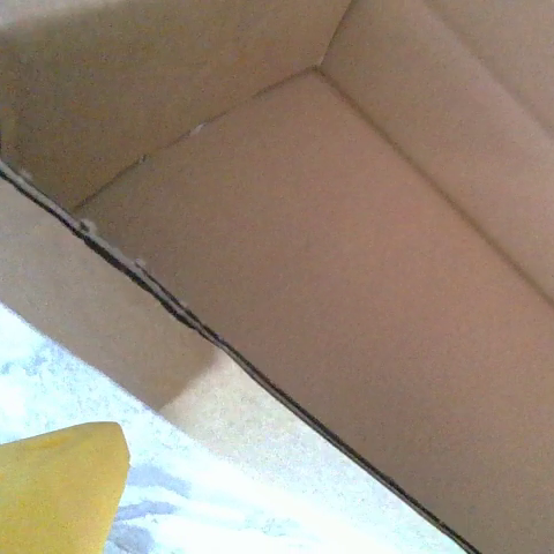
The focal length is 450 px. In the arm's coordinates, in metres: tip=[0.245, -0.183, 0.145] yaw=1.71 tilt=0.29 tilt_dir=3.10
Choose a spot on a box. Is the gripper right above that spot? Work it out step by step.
Box: pixel (429, 207)
Where the gripper would land: (336, 306)
Error right in the picture ≈ 0.044 m
Error up in the picture ≈ 0.048 m
Picture right, in the arm's axes = (cos(yaw), sin(yaw)) = (cos(1.71), sin(1.71)) = (-0.139, 0.990)
Picture up, in the arm's axes = (-sin(yaw), cos(yaw)) = (-0.990, -0.139)
Move = error right × picture right + error up × picture up = 0.044 × (-0.139, 0.990) + 0.048 × (-0.990, -0.139) = (-0.054, 0.037) m
New position = tip + move = (0.245, -0.183) + (-0.054, 0.037) = (0.191, -0.146) m
Distance to move = √((-0.054)² + 0.037²) = 0.065 m
Lined up (within 0.02 m)? 0.065 ≥ 0.02, so no
